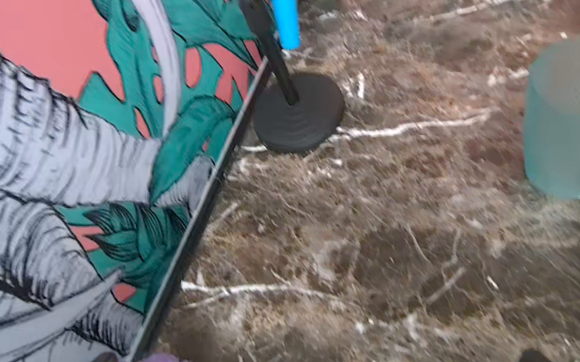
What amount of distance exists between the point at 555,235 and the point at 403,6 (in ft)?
1.141

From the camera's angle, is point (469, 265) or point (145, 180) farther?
point (145, 180)

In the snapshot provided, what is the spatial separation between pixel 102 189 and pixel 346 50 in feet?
1.096

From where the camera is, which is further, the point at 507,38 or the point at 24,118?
the point at 507,38

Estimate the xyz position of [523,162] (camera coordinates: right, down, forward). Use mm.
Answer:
(223, -18, 364)

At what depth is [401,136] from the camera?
0.426 metres

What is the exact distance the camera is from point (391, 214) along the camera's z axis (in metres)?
0.384

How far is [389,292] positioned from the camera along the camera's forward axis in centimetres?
34.9

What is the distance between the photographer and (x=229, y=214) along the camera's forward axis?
0.447 meters

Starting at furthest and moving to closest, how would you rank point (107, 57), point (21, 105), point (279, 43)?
point (279, 43) > point (107, 57) > point (21, 105)

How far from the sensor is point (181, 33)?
461 millimetres

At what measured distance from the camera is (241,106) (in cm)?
59.8

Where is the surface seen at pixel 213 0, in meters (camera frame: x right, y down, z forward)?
(-0.098, -0.222, 0.509)

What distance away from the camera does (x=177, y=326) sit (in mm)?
399

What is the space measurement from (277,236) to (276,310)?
69mm

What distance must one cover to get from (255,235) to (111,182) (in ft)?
0.486

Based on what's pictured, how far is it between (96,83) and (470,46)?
0.411 m

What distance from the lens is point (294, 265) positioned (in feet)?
1.284

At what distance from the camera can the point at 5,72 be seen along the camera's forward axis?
0.303m

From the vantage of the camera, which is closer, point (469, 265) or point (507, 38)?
point (469, 265)

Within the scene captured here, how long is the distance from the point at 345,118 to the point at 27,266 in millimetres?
331

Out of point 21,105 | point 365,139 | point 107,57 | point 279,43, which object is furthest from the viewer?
point 365,139

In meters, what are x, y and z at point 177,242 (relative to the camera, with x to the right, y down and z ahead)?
(-0.136, 0.068, 0.505)
